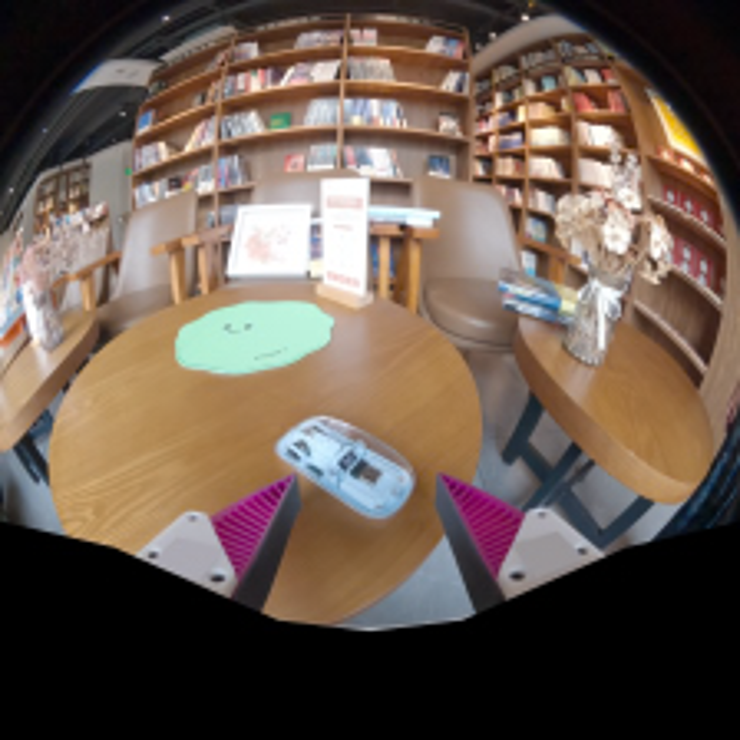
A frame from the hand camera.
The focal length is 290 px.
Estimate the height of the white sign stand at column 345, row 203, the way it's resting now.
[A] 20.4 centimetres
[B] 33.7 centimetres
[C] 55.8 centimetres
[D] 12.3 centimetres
A
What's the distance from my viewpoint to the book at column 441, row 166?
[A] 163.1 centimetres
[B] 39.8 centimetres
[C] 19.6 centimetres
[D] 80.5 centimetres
A
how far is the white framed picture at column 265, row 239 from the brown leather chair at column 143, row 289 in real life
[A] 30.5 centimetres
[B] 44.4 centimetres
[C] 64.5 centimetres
C
